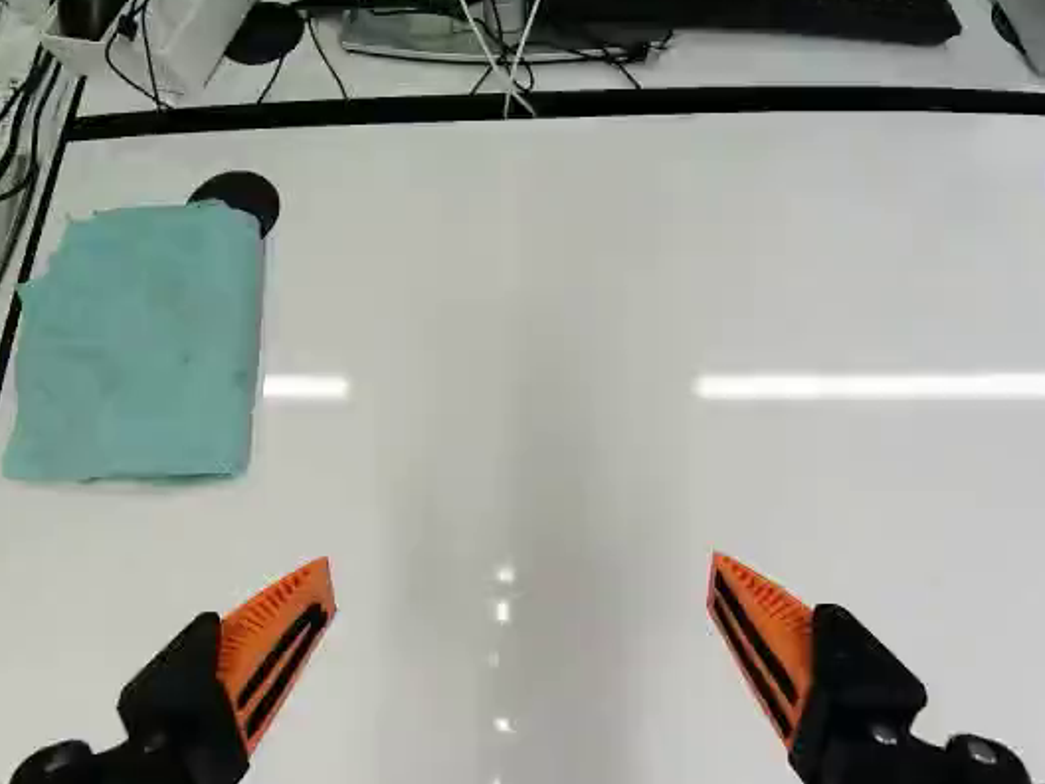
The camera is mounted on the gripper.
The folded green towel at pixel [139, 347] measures 207 mm across.
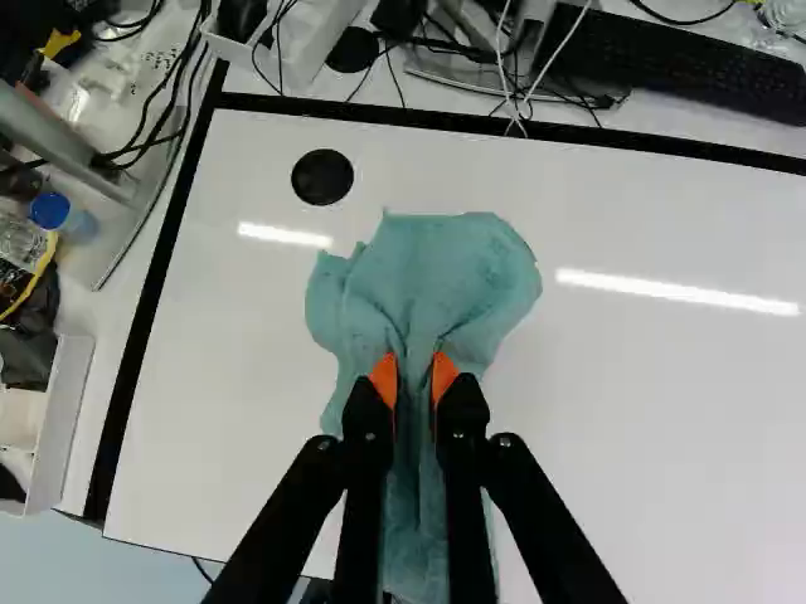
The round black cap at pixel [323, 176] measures 89 mm across.
